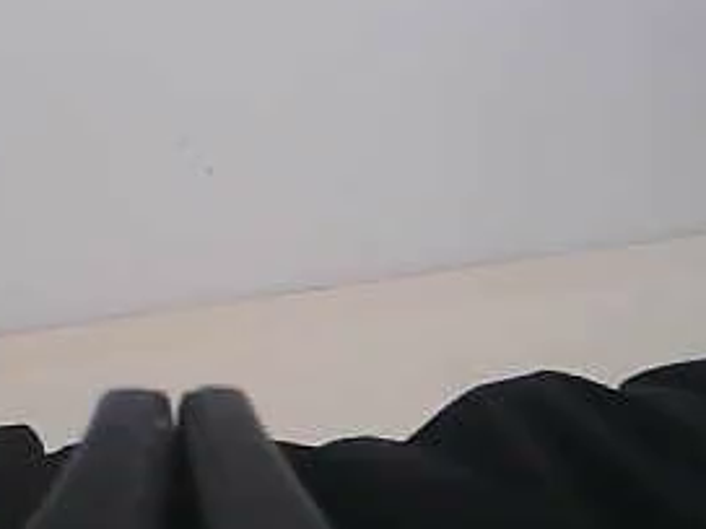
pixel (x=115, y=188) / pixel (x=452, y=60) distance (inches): 8
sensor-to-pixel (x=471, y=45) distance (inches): 28
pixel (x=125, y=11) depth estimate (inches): 25
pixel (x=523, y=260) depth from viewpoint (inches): 29
